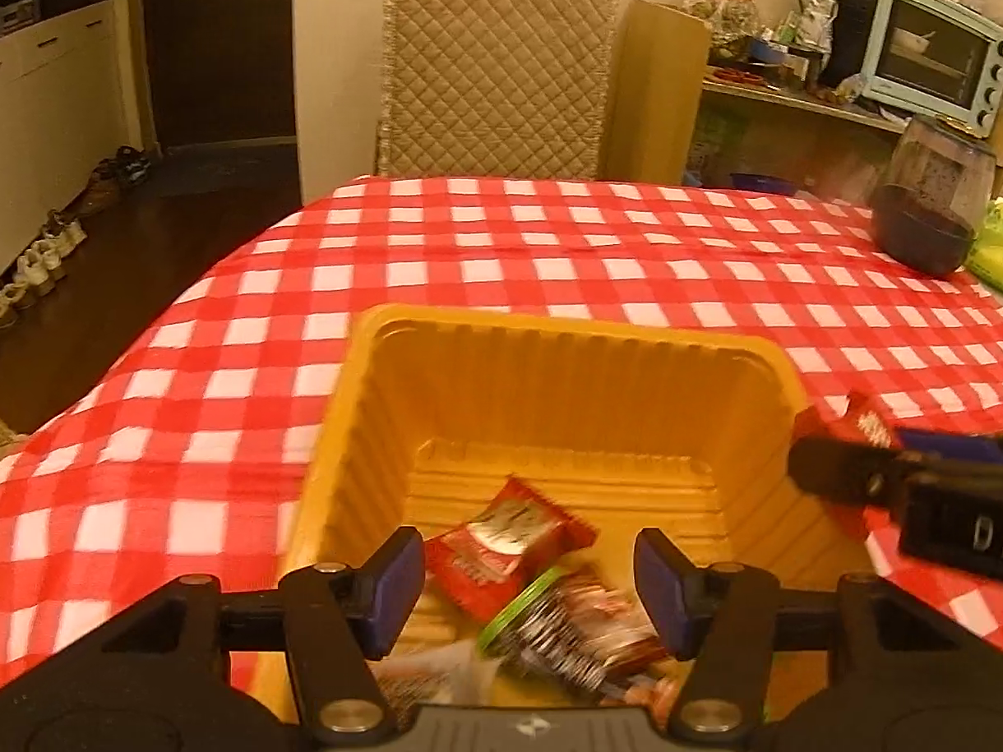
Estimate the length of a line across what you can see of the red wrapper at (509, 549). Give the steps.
Actual size ≈ 3.5 cm
Edge pixels: (481, 512), (532, 578)
Apparent size = √((532 - 481)² + (578 - 512)²) = 83 px
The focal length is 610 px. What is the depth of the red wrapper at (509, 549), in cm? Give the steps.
Depth = focal length × actual size / apparent size = 610 × 3.5 / 83 = 25.7 cm
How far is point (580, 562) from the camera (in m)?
0.268
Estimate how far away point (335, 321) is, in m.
0.389
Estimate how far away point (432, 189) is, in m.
0.564
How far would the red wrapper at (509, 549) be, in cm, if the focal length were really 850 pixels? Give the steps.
Depth = focal length × actual size / apparent size = 850 × 3.5 / 83 = 35.8 cm
